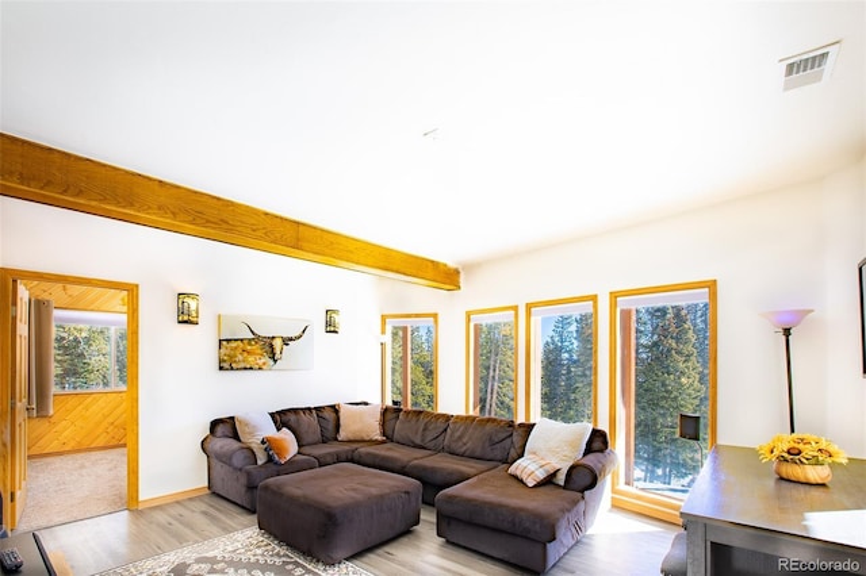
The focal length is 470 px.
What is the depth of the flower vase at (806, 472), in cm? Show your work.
Endpoints: (774, 470), (832, 476)
Real span ≈ 26.7 cm
Span in the image = √((832 - 774)² + (476 - 470)²) = 58 px
Depth = focal length × real span / span in the image = 470 × 26.7 / 58 = 216.4 cm
